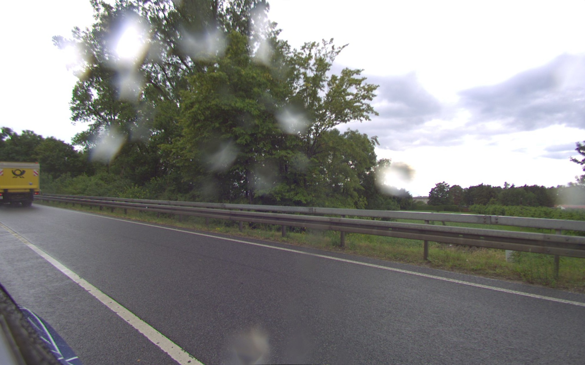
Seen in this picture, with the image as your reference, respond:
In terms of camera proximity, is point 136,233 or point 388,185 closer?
point 136,233

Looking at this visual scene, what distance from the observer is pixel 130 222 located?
13.1 metres

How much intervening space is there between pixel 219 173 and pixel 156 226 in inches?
183

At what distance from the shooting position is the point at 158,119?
2241 centimetres

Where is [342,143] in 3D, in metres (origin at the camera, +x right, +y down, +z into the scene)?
(2.33, -1.58, 13.03)

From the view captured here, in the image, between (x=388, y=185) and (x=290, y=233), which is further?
(x=388, y=185)

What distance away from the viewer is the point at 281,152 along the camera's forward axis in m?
15.4

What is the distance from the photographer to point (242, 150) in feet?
45.2

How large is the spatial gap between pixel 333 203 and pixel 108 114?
47.6 metres

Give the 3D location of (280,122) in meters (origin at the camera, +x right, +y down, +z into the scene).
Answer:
(-0.36, -2.72, 14.51)

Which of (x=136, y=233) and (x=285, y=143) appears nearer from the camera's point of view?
(x=136, y=233)

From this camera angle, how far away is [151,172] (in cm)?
2396

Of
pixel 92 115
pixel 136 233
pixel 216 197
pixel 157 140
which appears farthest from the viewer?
pixel 92 115

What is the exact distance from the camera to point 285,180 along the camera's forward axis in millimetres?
14240

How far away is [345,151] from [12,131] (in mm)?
60327

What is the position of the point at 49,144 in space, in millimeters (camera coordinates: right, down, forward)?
(-35034, -5285, 44595)

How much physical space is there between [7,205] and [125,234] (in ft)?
65.9

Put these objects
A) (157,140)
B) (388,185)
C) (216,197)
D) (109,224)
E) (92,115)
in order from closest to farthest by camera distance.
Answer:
(109,224) → (216,197) → (157,140) → (388,185) → (92,115)

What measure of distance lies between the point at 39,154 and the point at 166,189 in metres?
38.2

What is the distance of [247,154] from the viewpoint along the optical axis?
13.0 metres

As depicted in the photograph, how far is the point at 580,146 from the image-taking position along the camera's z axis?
65.0 feet

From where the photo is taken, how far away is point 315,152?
15.8 m

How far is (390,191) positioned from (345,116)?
20.5 meters
